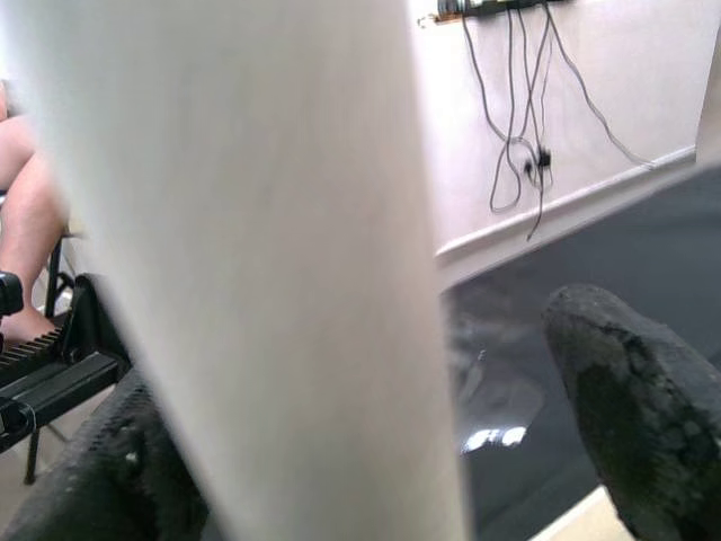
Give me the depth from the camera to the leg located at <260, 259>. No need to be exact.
5 cm.

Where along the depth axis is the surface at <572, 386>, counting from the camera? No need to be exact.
8 cm.

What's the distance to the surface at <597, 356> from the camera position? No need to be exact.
7 cm.

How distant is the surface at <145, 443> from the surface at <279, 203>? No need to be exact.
4 cm.

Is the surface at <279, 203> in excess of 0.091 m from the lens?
Nope.

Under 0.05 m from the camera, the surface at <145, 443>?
Nope.

